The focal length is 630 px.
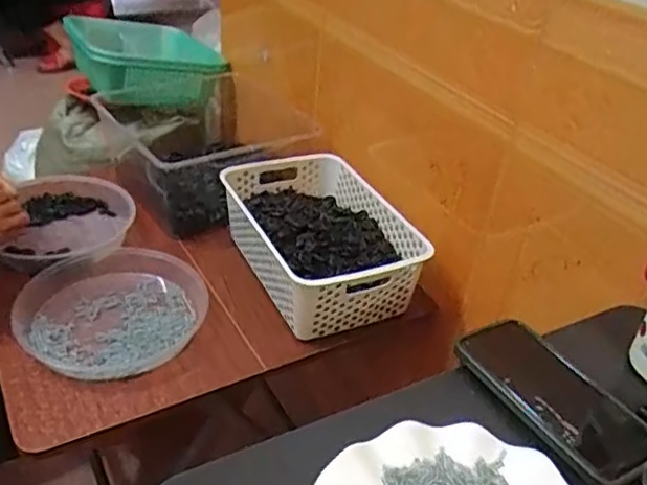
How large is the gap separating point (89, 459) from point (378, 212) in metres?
0.69

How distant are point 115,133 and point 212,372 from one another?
0.76 m

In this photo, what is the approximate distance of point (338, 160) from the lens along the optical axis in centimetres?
105.2

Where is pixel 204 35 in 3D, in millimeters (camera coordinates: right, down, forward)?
(-321, -561, 1708)

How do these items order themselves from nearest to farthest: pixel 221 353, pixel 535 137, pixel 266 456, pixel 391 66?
pixel 266 456 → pixel 535 137 → pixel 221 353 → pixel 391 66

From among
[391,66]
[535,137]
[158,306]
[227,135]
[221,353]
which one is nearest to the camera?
[535,137]

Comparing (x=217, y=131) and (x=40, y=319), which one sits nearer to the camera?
(x=40, y=319)

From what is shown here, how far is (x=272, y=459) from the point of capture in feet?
1.45

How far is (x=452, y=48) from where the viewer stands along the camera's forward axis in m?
0.81

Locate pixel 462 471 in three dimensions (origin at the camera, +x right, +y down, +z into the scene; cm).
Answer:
(9.4, 15.5, 42.8)

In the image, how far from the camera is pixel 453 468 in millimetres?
430

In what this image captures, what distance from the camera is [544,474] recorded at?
0.42m

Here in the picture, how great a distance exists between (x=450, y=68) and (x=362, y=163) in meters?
0.33

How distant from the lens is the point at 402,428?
1.450ft

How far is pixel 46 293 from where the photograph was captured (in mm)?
864

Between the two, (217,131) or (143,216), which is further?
(217,131)

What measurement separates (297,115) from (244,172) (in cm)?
52.4

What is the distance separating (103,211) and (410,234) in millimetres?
510

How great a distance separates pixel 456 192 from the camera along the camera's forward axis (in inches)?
33.49

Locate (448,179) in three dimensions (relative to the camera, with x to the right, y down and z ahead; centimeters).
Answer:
(16.9, -8.6, 85.5)

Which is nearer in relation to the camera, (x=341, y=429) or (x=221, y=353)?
(x=341, y=429)

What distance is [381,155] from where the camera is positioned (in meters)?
1.11

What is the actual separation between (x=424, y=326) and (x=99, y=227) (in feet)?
1.76
